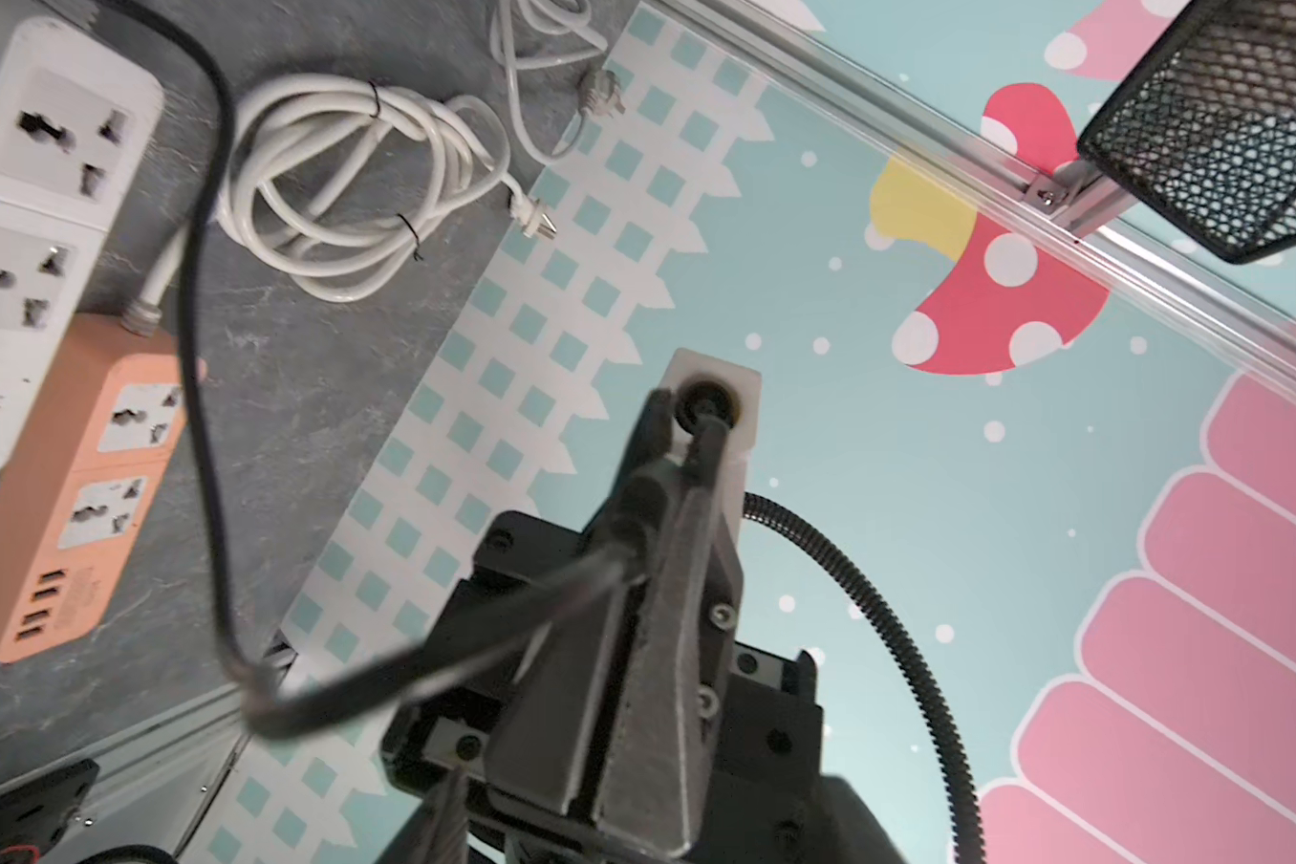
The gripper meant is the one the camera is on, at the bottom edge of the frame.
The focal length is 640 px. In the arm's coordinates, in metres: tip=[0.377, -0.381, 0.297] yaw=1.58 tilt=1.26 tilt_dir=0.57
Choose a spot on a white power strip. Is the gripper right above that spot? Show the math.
White power strip: at (1, 169)
Where the gripper would land: left of the image
Gap right in the image: about 0.029 m
Gap up in the image: about -0.079 m
Image right, in the arm's axes = (cos(yaw), sin(yaw)) = (cos(1.58), sin(1.58)) = (-0.009, 1.000)
Image up, in the arm's axes = (-sin(yaw), cos(yaw)) = (-1.000, -0.009)
Move = gap right * image right + gap up * image up = 0.029 * (-0.009, 1.000) + (-0.079) * (-1.000, -0.009) = (0.079, 0.030) m
Target = tip + move = (0.377, -0.381) + (0.079, 0.030) = (0.456, -0.351) m
Distance to move = sqrt(0.079^2 + 0.030^2) = 0.085 m
Lined up (within 0.02 m)? 0.085 >= 0.02, so no
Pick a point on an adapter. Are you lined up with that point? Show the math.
Adapter: at (77, 487)
Where the gripper would land: left of the image
Gap right in the image: about -0.067 m (measured parallel to the ground, though from here the point appears right of the landing spot)
Gap up in the image: about -0.179 m
Image right, in the arm's axes = (cos(yaw), sin(yaw)) = (cos(1.58), sin(1.58)) = (-0.009, 1.000)
Image up, in the arm's axes = (-sin(yaw), cos(yaw)) = (-1.000, -0.009)
Move = gap right * image right + gap up * image up = -0.067 * (-0.009, 1.000) + (-0.179) * (-1.000, -0.009) = (0.180, -0.065) m
Target = tip + move = (0.377, -0.381) + (0.180, -0.065) = (0.557, -0.446) m
Distance to move = sqrt(0.180^2 + (-0.065)^2) = 0.191 m
Lined up (within 0.02 m)? 0.191 >= 0.02, so no
